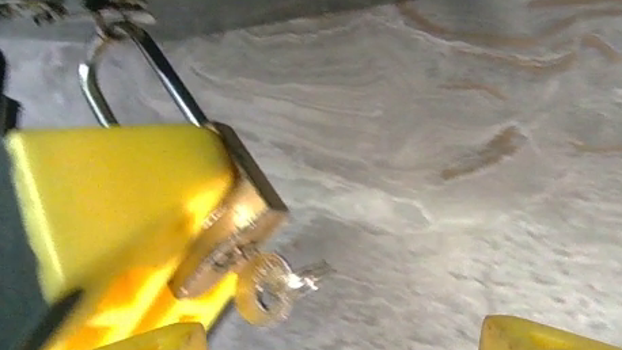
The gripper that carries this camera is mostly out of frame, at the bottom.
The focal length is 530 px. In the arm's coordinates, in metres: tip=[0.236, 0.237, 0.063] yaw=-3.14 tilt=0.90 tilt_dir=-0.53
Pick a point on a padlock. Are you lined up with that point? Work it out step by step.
Padlock: pixel (232, 213)
Going straight down, the gripper lands at: (494, 287)
Error right in the picture ≈ -0.025 m
Error up in the picture ≈ 0.022 m
Picture right, in the arm's axes = (cos(yaw), sin(yaw)) = (cos(-3.14), sin(-3.14)) = (-1.000, -0.002)
Picture up, in the arm's axes = (-sin(yaw), cos(yaw)) = (0.002, -1.000)
Move = error right × picture right + error up × picture up = -0.025 × (-1.000, -0.002) + 0.022 × (0.002, -1.000) = (0.025, -0.022) m
Goal = tip + move = (0.236, 0.237) + (0.025, -0.022) = (0.261, 0.215) m
Distance to move = √(0.025² + (-0.022)²) = 0.033 m
Lined up (within 0.02 m)? 0.033 ≥ 0.02, so no
